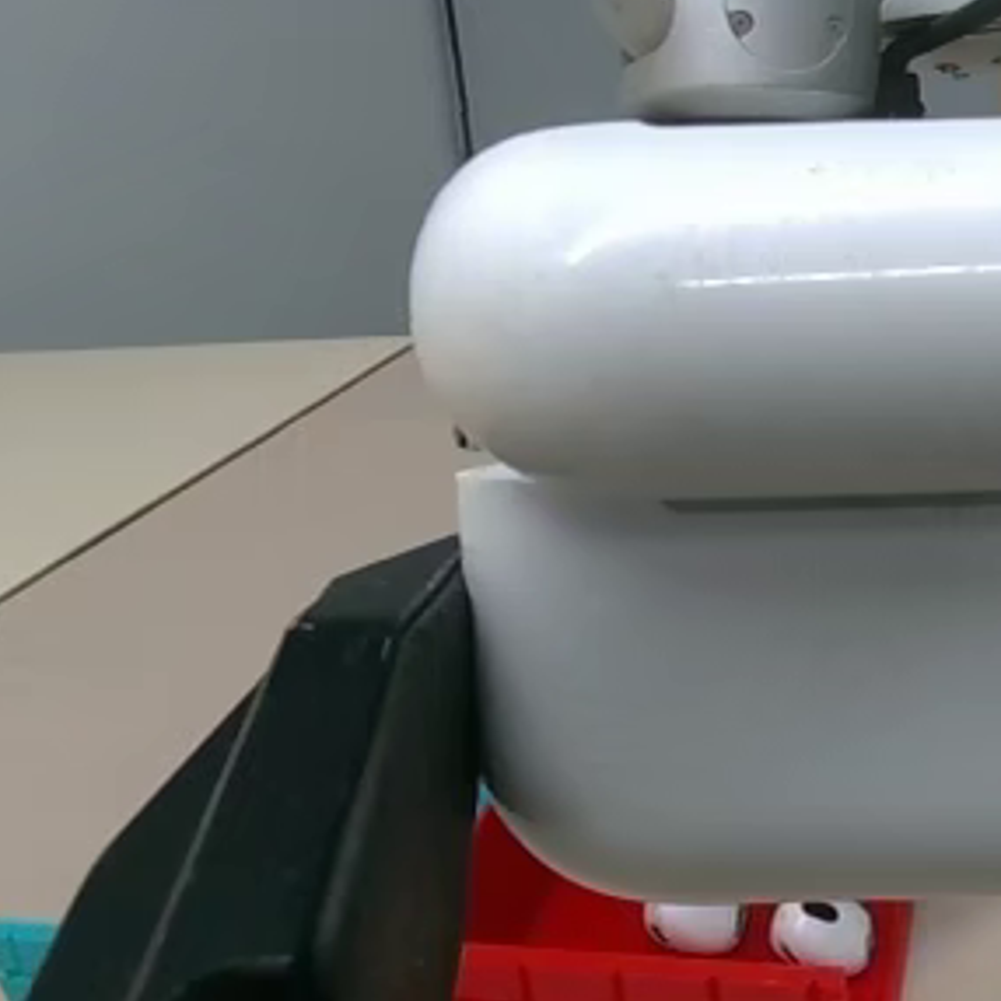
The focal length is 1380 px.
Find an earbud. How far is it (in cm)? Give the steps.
Position in the image: (817, 932)
Endpoints: (771, 938), (873, 938)
Span in pixels = 873 - 771 = 102 px
Actual span ≈ 1.7 cm
Distance = focal length · actual span / span in pixels = 1380 · 1.7 / 102 = 23.0 cm
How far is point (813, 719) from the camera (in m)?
0.088
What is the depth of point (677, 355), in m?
0.075
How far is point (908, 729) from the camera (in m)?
0.088
